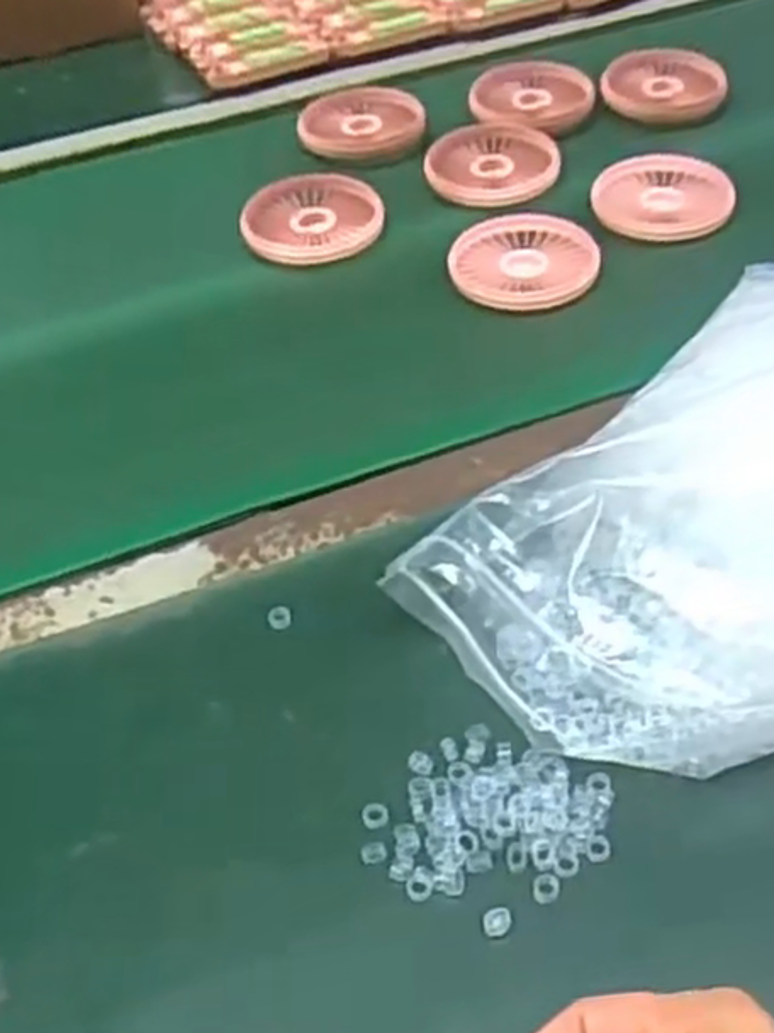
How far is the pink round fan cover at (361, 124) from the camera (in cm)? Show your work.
Edges: (296, 124), (427, 124)
Physical size: about 9.2 cm
Size in the image = 427 - 296 = 131 px
Focal length: about 1140 px
Depth = focal length * physical size / size in the image = 1140 * 9.2 / 131 = 80.1 cm
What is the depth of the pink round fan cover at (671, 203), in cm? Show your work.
Edges: (589, 198), (736, 198)
Physical size: about 9.3 cm
Size in the image = 736 - 589 = 147 px
Depth = focal length * physical size / size in the image = 1140 * 9.3 / 147 = 72.1 cm
